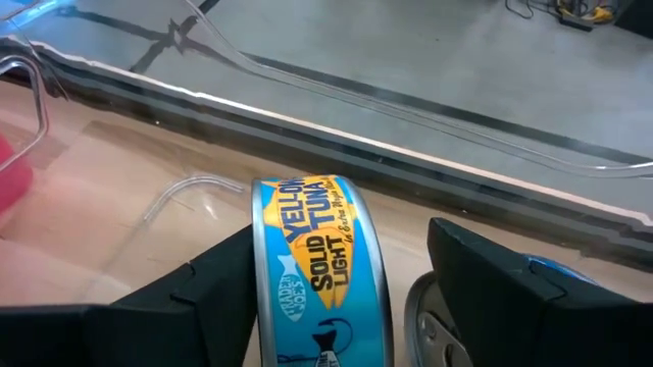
how much further is the point at <554, 105> than the tuna can at <318, 267> from the cam
Measure in centimetres. Roughly is fine. -> roughly 155 centimetres
what's the real distance the tuna can at <318, 267> to the point at <465, 100>
Measure in centimetres. Roughly is fine. -> roughly 171 centimetres
Could you estimate how far the point at <465, 100> is from the camera? Measure in centimetres. Roughly is fine. -> roughly 160 centimetres
